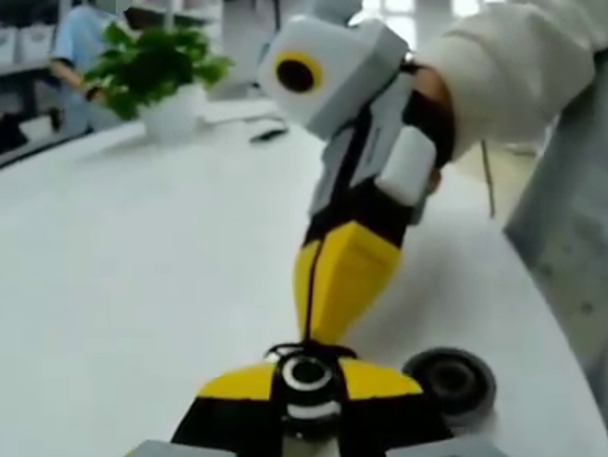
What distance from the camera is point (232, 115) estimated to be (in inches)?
41.44

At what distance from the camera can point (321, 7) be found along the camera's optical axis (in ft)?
0.510

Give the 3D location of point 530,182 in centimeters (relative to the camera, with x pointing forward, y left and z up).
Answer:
(25.2, -20.7, 3.9)

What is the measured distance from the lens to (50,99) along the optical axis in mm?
2097

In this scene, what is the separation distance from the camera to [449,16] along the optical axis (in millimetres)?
3973

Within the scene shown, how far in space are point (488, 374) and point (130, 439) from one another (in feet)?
0.494

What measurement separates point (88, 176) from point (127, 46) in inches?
14.09

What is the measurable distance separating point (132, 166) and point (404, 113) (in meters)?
0.520

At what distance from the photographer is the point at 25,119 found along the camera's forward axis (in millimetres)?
1897

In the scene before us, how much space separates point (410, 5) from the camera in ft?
13.282

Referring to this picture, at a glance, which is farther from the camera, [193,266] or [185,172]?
[185,172]

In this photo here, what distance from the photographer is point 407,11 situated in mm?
4099

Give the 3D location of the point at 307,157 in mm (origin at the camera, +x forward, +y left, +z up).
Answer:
(503, -5, 109)

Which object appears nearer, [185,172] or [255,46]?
[185,172]

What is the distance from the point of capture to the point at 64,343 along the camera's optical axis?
0.152 metres

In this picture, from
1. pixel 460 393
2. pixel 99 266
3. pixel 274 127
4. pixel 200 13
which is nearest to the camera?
pixel 460 393

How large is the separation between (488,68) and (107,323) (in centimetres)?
28.9

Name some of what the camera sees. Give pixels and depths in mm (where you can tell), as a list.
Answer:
- thin black rubber ring [291,351]
- potted plant [157,79]: 636 mm
